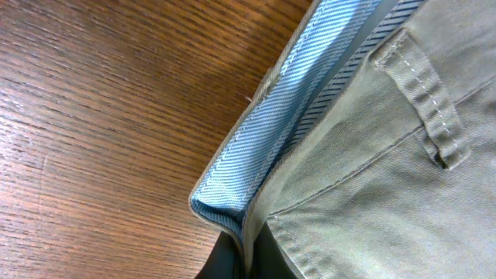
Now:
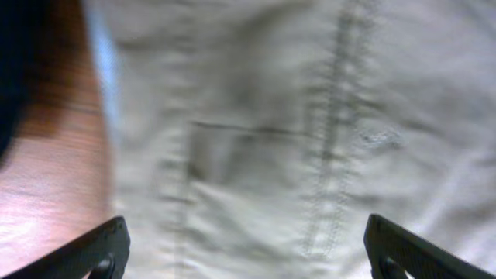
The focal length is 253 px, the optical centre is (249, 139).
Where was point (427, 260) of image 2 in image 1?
on the gripper
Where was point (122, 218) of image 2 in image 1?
on the gripper
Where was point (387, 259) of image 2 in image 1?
on the gripper
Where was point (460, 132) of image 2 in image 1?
out of view
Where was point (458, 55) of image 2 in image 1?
out of view
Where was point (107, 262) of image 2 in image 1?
on the gripper
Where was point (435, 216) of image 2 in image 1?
out of view
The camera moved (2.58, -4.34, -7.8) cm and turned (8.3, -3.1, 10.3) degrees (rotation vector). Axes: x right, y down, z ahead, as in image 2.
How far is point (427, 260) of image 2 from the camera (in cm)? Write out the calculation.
Same point in image 1: it moves with the camera, so can't triangulate
Depth by eye ~ 6.3 cm
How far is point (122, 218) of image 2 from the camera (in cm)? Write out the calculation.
Same point in image 1: it moves with the camera, so can't triangulate
Depth by eye ~ 9.2 cm
